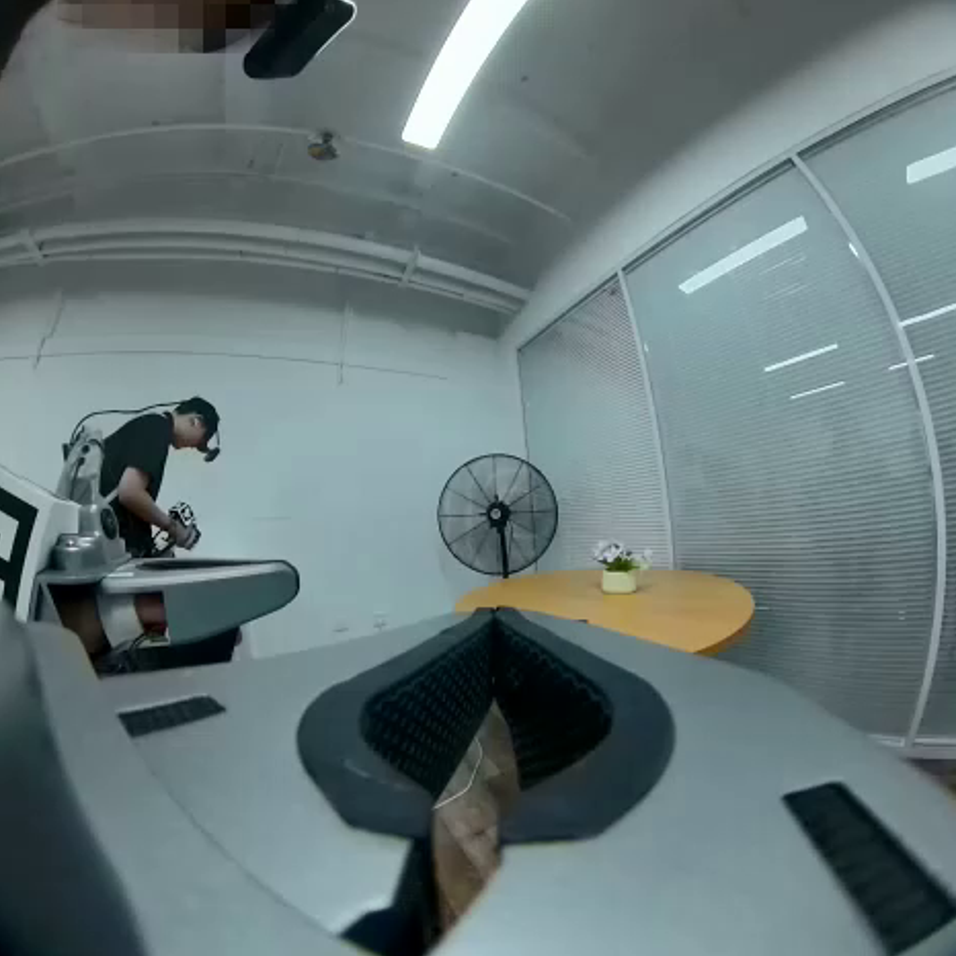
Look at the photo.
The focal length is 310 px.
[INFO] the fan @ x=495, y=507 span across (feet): 2.6
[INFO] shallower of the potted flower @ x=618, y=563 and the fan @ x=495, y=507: potted flower
